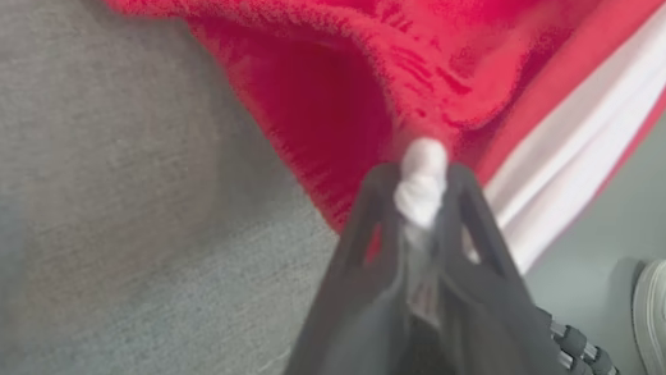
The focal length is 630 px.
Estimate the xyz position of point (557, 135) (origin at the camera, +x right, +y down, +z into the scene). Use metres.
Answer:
(0.043, -0.010, 0.116)

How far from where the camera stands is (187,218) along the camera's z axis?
0.175 meters

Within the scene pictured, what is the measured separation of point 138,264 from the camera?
0.549 feet

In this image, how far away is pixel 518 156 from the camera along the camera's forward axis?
11.6cm

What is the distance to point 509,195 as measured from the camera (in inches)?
4.44

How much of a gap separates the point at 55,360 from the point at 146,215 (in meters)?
0.038

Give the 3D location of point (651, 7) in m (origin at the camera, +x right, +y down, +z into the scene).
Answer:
(0.070, -0.040, 0.128)

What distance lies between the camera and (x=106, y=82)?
0.158 m

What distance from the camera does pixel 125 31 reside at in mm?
160

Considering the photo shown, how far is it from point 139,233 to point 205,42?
5.1 cm

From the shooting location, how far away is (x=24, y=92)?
0.148 meters

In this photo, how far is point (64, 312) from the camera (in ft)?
0.516

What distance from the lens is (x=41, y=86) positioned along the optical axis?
0.491 feet

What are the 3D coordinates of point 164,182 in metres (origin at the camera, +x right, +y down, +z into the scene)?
(-0.042, -0.002, 0.170)
